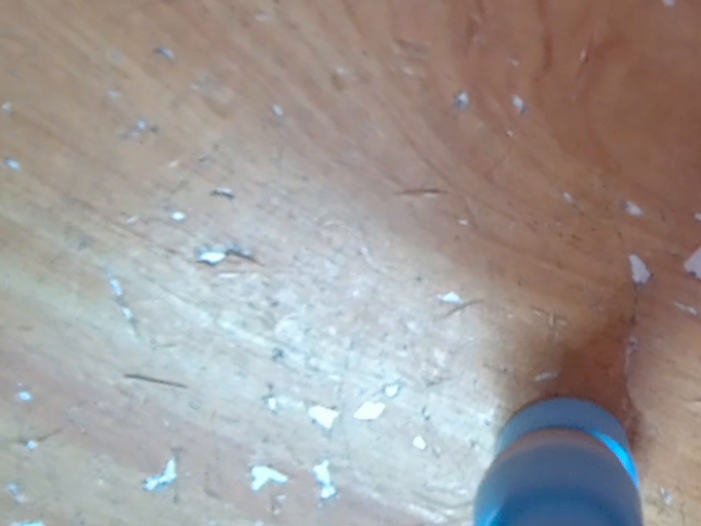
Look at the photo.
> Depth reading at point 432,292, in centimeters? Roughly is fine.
about 12 centimeters
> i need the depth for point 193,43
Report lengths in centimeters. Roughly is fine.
about 11 centimeters
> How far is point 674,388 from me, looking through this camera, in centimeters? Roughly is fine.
about 12 centimeters
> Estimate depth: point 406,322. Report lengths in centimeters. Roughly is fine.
about 12 centimeters
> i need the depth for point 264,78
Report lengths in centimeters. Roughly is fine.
about 11 centimeters
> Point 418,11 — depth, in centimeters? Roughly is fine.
about 10 centimeters
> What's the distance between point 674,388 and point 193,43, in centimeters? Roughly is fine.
about 10 centimeters
